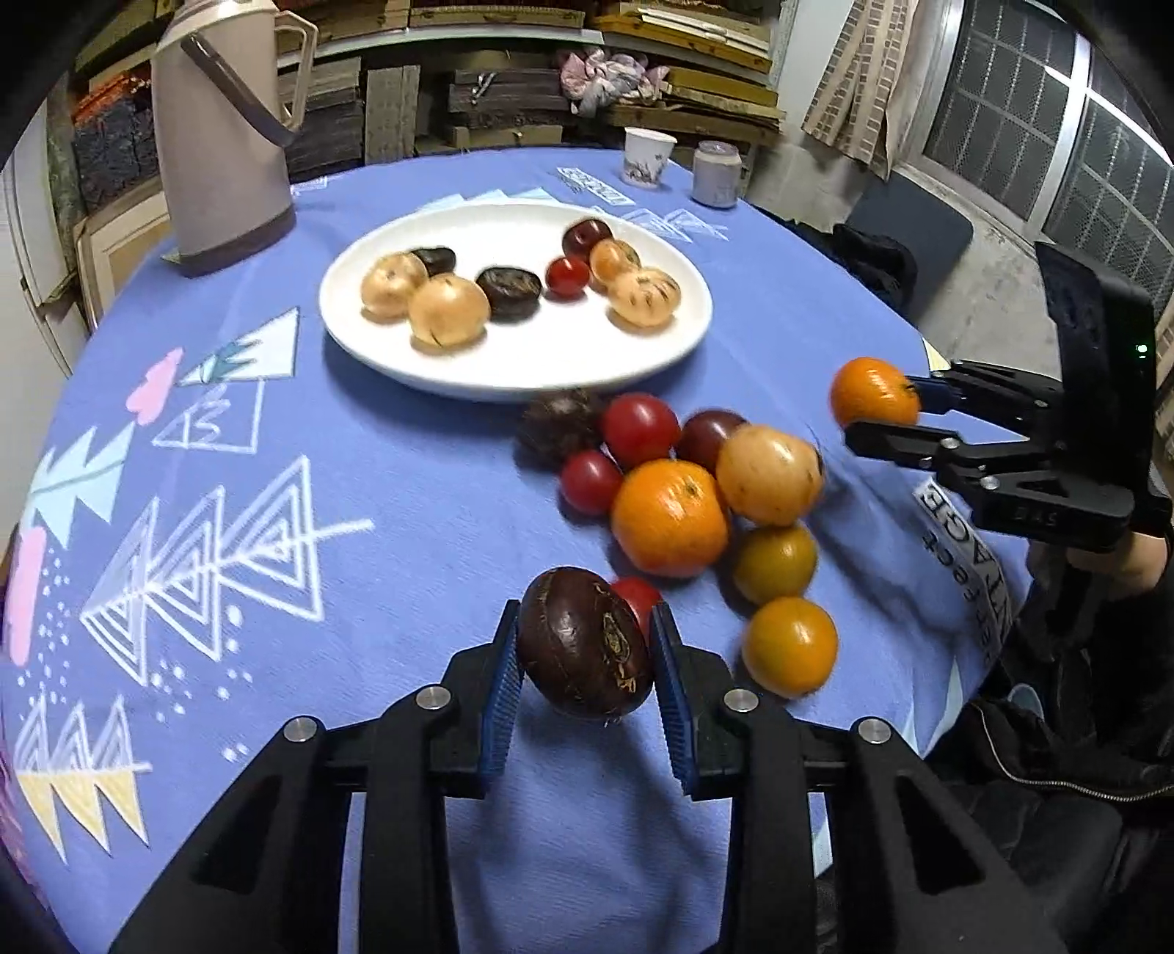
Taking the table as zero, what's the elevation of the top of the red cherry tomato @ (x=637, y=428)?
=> 4.3 centimeters
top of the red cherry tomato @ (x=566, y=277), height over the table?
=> 3.2 centimeters
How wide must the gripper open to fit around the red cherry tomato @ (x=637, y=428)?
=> 3.1 centimeters
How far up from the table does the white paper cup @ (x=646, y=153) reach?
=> 8.0 centimeters
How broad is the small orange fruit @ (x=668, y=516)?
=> 4.4 centimeters
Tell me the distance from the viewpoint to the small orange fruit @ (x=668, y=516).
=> 16.1 centimeters
